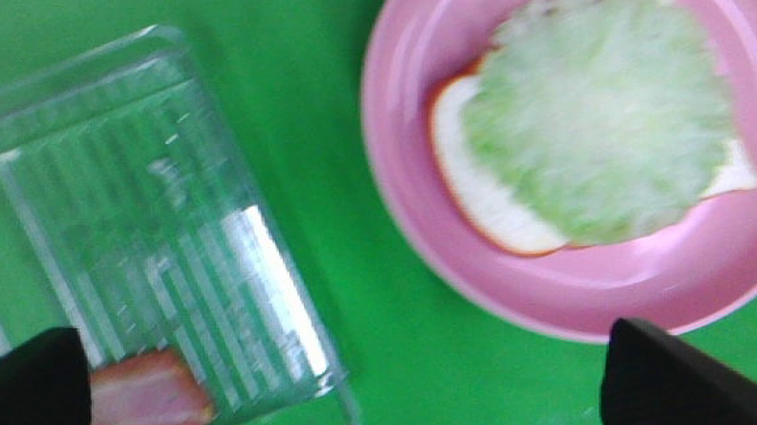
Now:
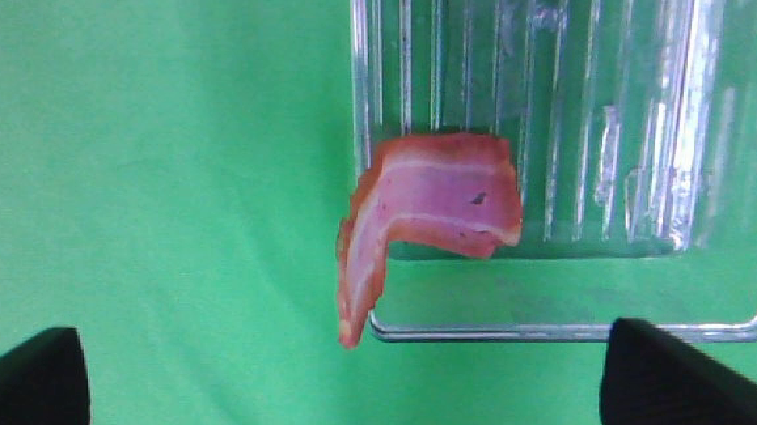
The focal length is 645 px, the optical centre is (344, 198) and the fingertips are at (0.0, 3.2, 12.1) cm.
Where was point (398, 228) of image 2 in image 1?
out of view
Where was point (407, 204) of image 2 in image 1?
[119, 419]
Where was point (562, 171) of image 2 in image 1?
[223, 357]
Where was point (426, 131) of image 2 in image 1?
[112, 362]
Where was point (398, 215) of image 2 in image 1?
out of view
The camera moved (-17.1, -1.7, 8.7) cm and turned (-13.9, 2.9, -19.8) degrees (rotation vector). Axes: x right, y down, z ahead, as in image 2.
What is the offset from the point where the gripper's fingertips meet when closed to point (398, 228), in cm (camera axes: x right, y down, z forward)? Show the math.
Same point in image 1: out of view, so can't triangulate
Estimated depth ≈ 24.7 cm
Right of the camera = (x - centre x) · depth / focal length = (398 - 344) · 24.7 / 645 = 2.1 cm
Down from the camera = (y - centre y) · depth / focal length = (228 - 198) · 24.7 / 645 = 1.1 cm
Offset = (right, down, depth) - fingertips = (2.1, 1.1, 24.7) - (0.0, 3.2, 12.1) = (2.1, -2.1, 12.6) cm
Between the fingers? no
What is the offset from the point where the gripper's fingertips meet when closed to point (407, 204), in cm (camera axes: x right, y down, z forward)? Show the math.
Same point in image 1: (119, 419)
Lens distortion: small
Corrected for the turn = (119, 419) rotated by (13.9, -2.9, 19.8) degrees = (57, 169)
Shift in x = 57 - 407 = -350 px
Pixels from centre = 57 - 344 = -287 px
Depth = (focal length · move right - pixels from centre · move ahead) / shift = (645 · (-17.1) - (-287) · 8.7) / (-350) = (-11029.5 - (-2496.9)) / (-350) = -8532.6 / (-350) = 24.4 cm
Right of the camera = (x - centre x) · depth / focal length = (407 - 344) · 24.4 / 645 = 2.4 cm
Down from the camera = (y - centre y) · depth / focal length = (204 - 198) · 24.4 / 645 = 0.2 cm
Offset = (right, down, depth) - fingertips = (2.4, 0.2, 24.4) - (0.0, 3.2, 12.1) = (2.4, -3.0, 12.3) cm
Between the fingers? no
